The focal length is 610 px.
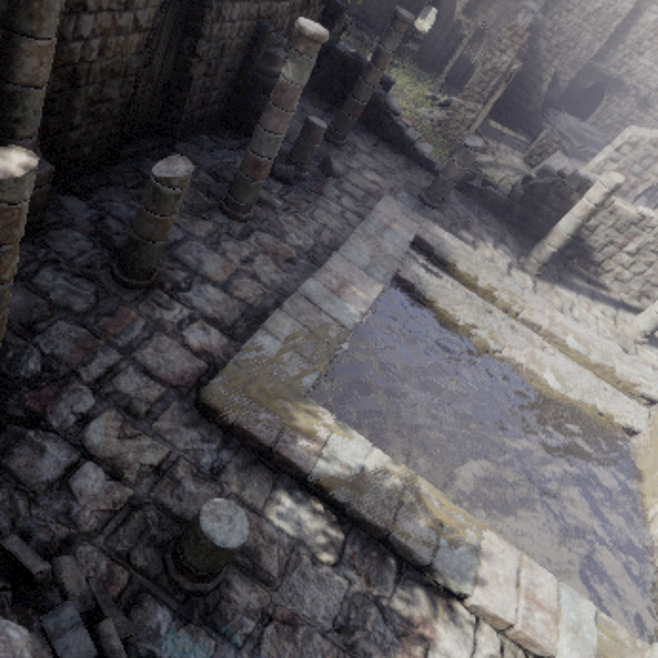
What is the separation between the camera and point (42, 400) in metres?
7.44

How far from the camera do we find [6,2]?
6607mm

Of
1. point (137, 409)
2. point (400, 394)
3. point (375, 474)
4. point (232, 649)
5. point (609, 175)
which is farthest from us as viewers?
point (609, 175)

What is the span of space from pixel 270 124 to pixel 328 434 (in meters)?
5.89

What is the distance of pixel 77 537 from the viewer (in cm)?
652

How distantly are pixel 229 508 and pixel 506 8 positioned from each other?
47821mm

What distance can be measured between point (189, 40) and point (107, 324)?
21.8 feet

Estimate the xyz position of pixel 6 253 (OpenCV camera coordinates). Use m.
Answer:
(-3.11, -0.72, 5.55)

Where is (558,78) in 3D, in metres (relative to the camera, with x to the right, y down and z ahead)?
(16.59, -18.40, 45.94)

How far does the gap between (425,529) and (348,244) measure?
6499mm

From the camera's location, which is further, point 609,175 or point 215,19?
point 609,175

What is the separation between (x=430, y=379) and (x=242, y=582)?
20.7 ft

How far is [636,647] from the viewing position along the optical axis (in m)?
9.13

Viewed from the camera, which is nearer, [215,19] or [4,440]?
[4,440]

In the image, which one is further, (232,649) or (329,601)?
(329,601)

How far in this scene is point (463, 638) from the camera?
8124mm

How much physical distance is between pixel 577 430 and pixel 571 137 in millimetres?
32062

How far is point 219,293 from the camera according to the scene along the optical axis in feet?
34.6

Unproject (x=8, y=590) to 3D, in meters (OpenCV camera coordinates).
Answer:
(-3.07, 2.50, 5.62)

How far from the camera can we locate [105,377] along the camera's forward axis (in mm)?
8180

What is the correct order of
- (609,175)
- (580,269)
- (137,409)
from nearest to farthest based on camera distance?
(137,409) → (609,175) → (580,269)

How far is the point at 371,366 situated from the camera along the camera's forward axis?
11.7 m

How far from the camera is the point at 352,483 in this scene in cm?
858
